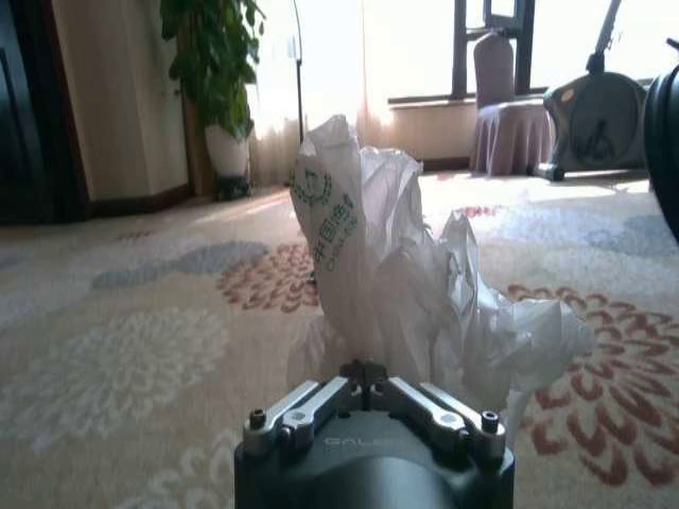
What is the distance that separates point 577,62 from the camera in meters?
3.286

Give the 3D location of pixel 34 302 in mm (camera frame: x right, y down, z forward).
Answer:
(-1013, 108, 1125)

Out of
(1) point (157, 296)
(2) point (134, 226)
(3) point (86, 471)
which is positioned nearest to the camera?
(3) point (86, 471)

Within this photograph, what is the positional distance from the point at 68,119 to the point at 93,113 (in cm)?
14.4

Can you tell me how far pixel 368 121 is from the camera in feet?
10.473

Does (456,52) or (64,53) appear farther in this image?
(456,52)

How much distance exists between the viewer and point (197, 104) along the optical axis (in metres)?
2.525

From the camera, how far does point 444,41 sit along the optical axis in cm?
330.4

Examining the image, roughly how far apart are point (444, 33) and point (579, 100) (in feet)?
4.495

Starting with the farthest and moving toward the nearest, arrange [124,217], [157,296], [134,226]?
[124,217]
[134,226]
[157,296]

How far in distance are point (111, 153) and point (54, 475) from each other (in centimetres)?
230.3

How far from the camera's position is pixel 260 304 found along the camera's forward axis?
982 mm

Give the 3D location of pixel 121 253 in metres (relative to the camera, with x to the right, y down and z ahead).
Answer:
(-1.016, -0.017, 1.571)

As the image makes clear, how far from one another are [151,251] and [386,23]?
2.666 m

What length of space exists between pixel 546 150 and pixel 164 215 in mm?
2924

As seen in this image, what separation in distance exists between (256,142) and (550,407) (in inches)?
121.14

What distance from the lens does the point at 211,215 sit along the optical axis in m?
2.186

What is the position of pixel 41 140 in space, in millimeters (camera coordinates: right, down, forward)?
(-1954, -577, 2224)

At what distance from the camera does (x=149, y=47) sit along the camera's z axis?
2448 millimetres

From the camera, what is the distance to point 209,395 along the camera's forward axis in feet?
2.145

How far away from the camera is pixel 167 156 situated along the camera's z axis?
8.705ft

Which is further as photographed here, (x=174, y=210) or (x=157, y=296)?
(x=174, y=210)

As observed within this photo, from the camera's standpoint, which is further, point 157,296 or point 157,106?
point 157,106
